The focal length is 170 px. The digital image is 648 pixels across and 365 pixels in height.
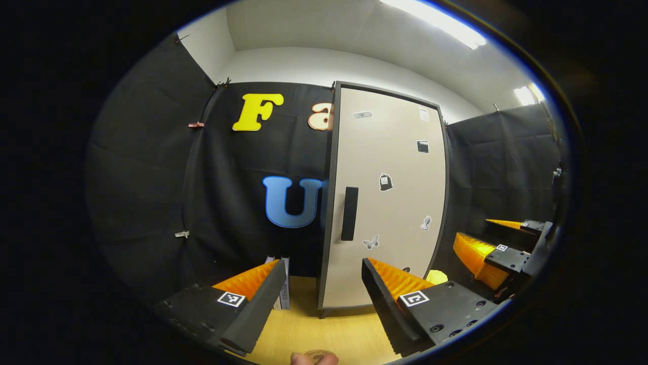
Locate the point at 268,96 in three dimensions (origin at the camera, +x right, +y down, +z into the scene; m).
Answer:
(-0.340, -0.624, 0.824)

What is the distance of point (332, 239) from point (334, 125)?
33.4 centimetres

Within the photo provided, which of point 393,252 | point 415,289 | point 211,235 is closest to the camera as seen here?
point 415,289

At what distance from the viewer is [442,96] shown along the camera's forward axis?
0.996 meters

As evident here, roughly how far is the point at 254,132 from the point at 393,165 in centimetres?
75.3

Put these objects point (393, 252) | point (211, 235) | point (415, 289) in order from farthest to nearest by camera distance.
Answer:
point (211, 235), point (393, 252), point (415, 289)

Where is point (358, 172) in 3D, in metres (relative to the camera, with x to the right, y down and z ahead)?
(0.089, -0.034, 0.396)

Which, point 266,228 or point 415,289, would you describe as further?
point 266,228

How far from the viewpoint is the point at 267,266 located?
0.129 metres

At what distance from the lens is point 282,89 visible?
2.784 feet

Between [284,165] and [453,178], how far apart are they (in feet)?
4.423

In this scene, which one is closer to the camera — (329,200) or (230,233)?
(329,200)

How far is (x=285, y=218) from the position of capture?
804 mm

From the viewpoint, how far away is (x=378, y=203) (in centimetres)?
39.4

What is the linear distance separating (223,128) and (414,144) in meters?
0.950

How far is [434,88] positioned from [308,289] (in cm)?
200.2

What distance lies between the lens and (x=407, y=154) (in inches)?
15.86

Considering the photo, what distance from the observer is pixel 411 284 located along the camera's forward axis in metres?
0.085

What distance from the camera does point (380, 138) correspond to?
15.83 inches

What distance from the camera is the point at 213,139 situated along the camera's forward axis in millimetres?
736

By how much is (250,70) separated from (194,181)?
963mm

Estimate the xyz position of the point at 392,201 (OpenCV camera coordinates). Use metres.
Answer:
(0.182, 0.049, 0.396)
